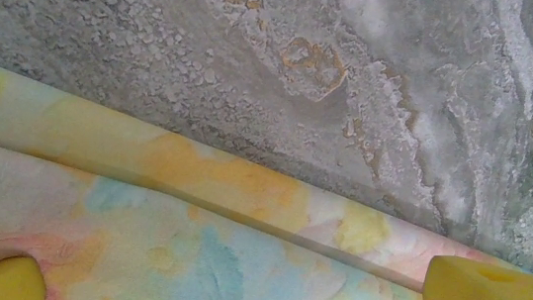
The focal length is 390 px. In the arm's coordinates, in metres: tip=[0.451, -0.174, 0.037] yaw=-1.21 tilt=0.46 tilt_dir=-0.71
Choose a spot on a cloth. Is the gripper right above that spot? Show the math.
Cloth: at (161, 284)
Going straight down, the gripper lands at: (213, 256)
Error right in the image ≈ -0.014 m
Error up in the image ≈ -0.004 m
Image right, in the arm's axes = (cos(yaw), sin(yaw)) = (cos(-1.21), sin(-1.21)) = (0.353, -0.936)
Image up, in the arm's axes = (-sin(yaw), cos(yaw)) = (0.936, 0.353)
Move = error right × image right + error up × image up = -0.014 × (0.353, -0.936) + (-0.004) × (0.936, 0.353) = (-0.009, 0.012) m
Target = tip + move = (0.451, -0.174) + (-0.009, 0.012) = (0.442, -0.162) m
Distance to move = √((-0.009)² + 0.012²) = 0.015 m
Lined up (within 0.02 m)? 0.015 < 0.02, so yes
